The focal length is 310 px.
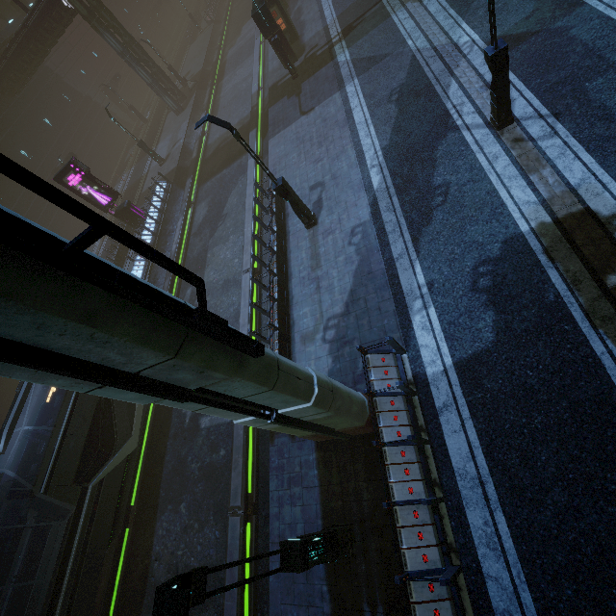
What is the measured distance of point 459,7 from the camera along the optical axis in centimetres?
1452

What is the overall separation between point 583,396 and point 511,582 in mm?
3938

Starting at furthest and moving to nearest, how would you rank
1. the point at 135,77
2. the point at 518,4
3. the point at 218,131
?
1. the point at 135,77
2. the point at 218,131
3. the point at 518,4

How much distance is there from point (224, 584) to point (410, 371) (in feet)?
27.8

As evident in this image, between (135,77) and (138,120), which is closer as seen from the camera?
(138,120)

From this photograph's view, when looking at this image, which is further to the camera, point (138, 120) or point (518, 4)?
point (138, 120)

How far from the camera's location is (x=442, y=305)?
29.2 ft

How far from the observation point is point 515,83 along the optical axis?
428 inches

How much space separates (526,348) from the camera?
736 centimetres

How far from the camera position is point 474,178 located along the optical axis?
398 inches

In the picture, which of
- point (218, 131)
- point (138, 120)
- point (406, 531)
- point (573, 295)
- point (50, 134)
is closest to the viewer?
point (406, 531)

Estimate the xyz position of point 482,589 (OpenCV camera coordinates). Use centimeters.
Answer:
(343, 553, 605)

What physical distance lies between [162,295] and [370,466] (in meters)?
7.27

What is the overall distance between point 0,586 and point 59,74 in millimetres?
49985

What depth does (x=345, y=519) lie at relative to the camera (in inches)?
311

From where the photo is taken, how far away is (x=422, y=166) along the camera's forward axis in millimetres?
11555

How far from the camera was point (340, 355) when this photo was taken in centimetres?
1001

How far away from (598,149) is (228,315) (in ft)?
48.8

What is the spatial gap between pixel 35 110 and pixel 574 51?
45790 millimetres

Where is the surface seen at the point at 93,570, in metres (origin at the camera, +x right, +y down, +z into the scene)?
(-7.38, 9.03, 10.61)

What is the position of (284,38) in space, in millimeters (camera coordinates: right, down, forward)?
(-1617, -18451, 21125)

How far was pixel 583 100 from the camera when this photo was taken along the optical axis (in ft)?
30.3

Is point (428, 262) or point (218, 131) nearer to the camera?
point (428, 262)
